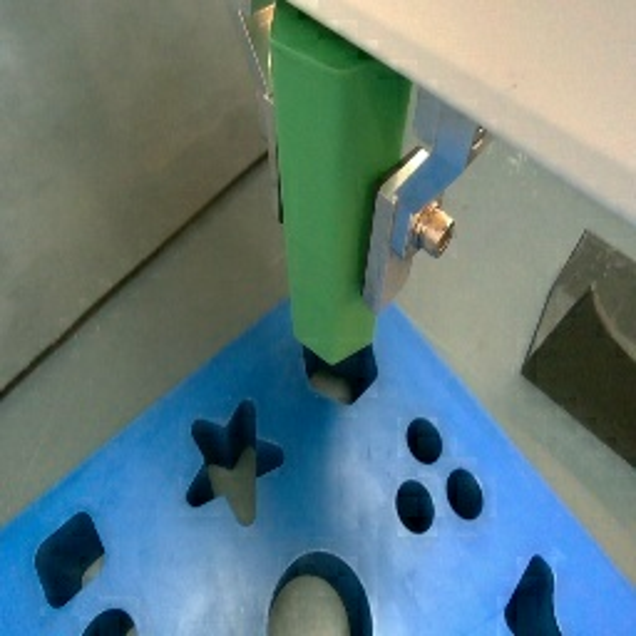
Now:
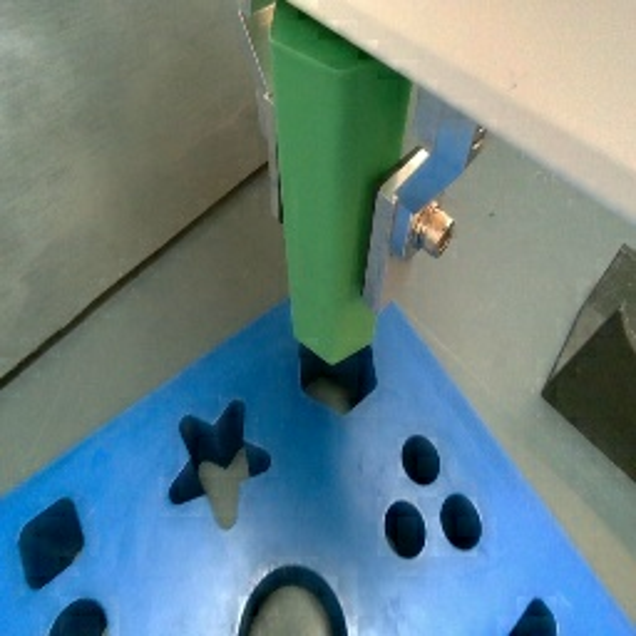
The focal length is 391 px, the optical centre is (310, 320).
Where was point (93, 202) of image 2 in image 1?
[79, 213]
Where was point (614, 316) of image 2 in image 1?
[586, 296]
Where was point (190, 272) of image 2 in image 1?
[180, 278]
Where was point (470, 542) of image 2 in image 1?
[474, 512]
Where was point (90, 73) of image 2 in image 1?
[72, 81]
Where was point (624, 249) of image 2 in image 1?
[586, 234]
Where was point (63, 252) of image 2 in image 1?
[50, 265]
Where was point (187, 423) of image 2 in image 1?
[198, 427]
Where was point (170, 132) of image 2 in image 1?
[154, 139]
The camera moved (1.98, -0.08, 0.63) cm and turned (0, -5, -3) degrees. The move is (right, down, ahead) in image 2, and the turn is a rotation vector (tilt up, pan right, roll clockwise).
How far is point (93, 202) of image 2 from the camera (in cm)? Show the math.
Same point in image 1: (79, 213)
Lens distortion: small, but non-square pixels can throw off triangulation
Depth by eye ≈ 25.8 cm
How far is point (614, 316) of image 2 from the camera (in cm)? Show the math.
Same point in image 1: (586, 296)
Lens distortion: small
Without the rotation = (586, 296) rotated by (0, 5, 3) degrees = (642, 311)
Parallax in x = 642 − 614 = 28 px
Pixels from centre = 642 − 310 = 332 px
Depth = (focal length × move right − pixels from centre × move ahead) / parallax = (391 × 1.98 − 332 × 0.63) / 28 = (774.18 − 209.16) / 28 = 565.02 / 28 = 20.2 cm
